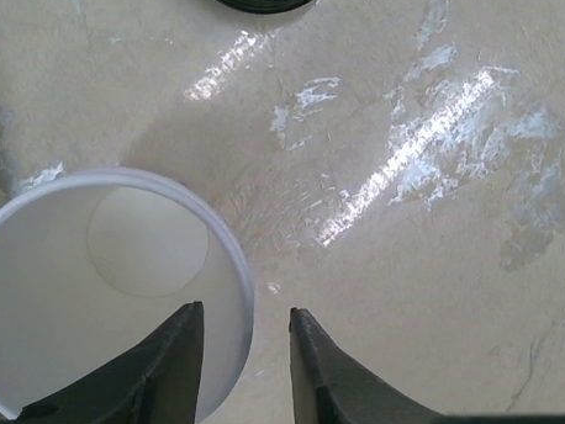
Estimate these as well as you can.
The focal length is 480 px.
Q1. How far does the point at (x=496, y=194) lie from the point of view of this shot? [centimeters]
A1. 29.3 centimeters

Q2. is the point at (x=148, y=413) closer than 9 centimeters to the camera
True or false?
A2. true

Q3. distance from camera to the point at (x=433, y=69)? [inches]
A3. 10.8 inches

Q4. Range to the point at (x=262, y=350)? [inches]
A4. 11.3 inches

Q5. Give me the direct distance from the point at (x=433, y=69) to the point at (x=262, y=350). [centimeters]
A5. 19.1 centimeters

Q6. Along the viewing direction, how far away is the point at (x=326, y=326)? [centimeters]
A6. 29.2 centimeters

